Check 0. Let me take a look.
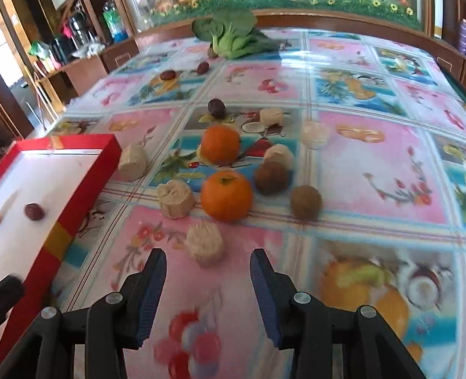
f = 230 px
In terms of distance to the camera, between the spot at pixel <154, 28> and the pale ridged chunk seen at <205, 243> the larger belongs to the spot at pixel <154, 28>.
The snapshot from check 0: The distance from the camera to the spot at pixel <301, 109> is 24 cm.
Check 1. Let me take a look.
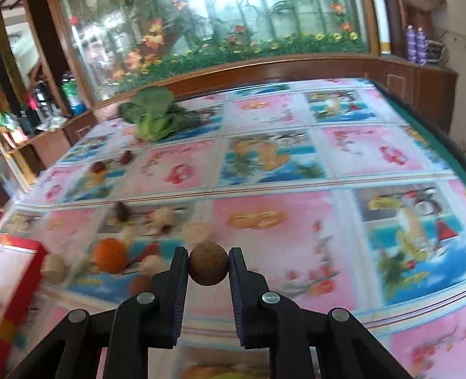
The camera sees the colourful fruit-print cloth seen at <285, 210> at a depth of 22 cm.
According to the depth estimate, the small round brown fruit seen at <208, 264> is 11 cm from the camera.
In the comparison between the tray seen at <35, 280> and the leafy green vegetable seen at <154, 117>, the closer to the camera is the tray.
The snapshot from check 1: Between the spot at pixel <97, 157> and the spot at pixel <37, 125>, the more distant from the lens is the spot at pixel <37, 125>.
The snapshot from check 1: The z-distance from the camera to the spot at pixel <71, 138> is 124 cm.
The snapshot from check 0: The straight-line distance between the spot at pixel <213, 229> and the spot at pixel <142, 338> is 8 cm.
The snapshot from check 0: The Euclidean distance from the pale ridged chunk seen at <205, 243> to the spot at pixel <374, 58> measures 46 cm.
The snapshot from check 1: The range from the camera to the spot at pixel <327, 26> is 99 cm.
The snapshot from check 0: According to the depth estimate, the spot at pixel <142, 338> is 6 cm from the camera.
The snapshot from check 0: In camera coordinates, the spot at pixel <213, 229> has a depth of 14 cm.
